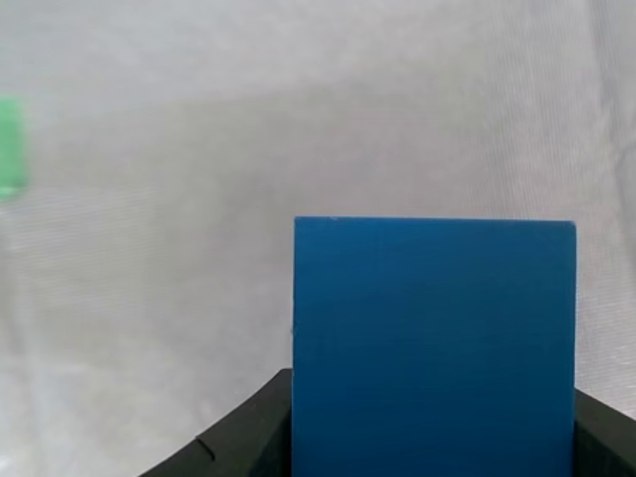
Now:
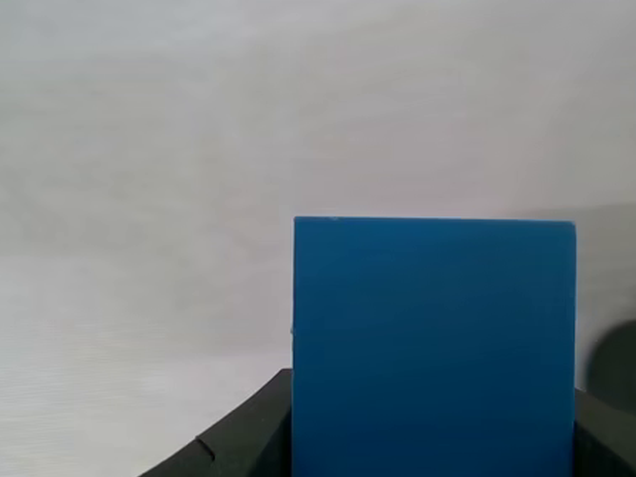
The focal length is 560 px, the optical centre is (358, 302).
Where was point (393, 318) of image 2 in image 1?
moved
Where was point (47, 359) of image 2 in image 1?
hidden
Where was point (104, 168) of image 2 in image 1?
[403, 196]
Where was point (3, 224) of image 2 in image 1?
[278, 281]
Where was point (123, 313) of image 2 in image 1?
hidden
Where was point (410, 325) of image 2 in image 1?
moved
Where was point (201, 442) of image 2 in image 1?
on the gripper
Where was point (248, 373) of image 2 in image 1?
hidden
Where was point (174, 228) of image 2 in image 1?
hidden
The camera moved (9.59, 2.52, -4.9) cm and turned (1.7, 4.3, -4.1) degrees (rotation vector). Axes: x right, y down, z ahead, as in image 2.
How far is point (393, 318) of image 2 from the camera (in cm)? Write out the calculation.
In image 1: it moved, so can't triangulate
Depth by eye ≈ 7.7 cm
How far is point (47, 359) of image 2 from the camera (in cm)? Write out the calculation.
In image 1: hidden, so can't triangulate
Depth by eye ≈ 20.1 cm
